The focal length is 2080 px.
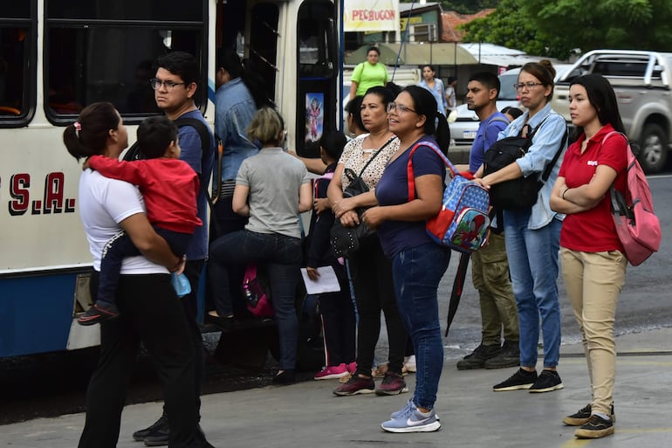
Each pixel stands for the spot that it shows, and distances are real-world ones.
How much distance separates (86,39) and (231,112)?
170 centimetres

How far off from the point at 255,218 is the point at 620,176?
3707 millimetres

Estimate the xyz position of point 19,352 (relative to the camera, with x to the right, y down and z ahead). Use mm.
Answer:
(-1833, 743, 12061)

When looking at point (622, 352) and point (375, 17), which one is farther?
point (375, 17)

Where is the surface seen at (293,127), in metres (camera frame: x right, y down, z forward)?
(-0.29, -0.66, 14.24)

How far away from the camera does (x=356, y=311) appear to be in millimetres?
13397

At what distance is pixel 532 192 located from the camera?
1190cm

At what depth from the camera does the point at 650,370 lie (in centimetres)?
1292

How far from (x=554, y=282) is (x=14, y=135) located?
10.5 feet

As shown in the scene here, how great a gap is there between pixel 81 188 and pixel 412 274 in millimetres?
2082

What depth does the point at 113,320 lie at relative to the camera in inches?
359

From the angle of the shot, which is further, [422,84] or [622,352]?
[422,84]

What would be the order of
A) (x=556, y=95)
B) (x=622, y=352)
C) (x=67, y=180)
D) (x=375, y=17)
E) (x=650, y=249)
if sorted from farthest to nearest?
(x=375, y=17), (x=556, y=95), (x=622, y=352), (x=67, y=180), (x=650, y=249)

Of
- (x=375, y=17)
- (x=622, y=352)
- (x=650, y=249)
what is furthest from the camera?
(x=375, y=17)

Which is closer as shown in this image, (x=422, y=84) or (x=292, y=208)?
(x=292, y=208)

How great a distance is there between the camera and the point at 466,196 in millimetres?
10503

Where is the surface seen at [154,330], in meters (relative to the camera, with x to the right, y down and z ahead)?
(-0.79, 0.47, 9.09)

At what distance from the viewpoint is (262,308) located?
44.8ft

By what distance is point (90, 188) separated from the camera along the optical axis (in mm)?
8893

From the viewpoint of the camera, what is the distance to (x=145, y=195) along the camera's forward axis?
9.06m

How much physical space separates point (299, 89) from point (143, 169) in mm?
5338

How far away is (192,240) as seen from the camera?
10121mm

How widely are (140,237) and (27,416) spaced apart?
382 cm
